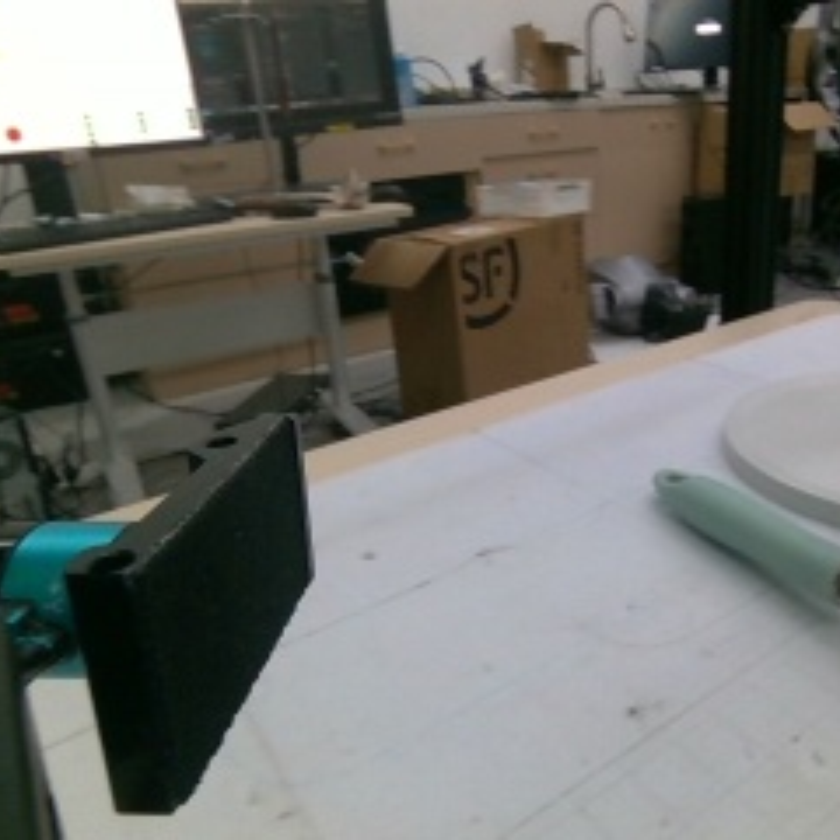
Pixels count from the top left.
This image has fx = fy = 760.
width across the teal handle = 24mm
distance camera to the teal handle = 344mm
